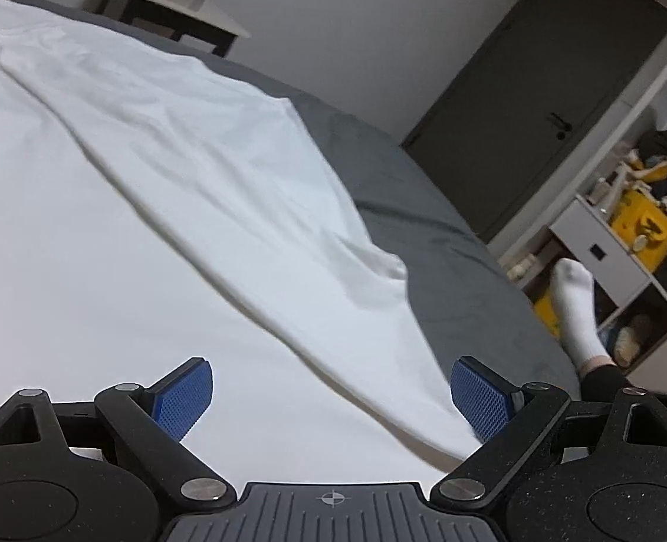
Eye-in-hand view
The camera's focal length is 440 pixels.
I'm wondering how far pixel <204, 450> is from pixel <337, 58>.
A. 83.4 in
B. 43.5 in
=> A.
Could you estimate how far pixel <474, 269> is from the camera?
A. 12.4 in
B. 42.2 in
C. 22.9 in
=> C.
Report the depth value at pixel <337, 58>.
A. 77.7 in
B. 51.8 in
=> A.
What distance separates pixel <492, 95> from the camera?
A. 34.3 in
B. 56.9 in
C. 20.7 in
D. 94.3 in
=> D.
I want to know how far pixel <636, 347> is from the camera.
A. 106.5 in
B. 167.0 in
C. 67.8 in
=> C.
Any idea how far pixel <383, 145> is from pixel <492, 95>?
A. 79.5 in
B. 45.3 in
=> A.
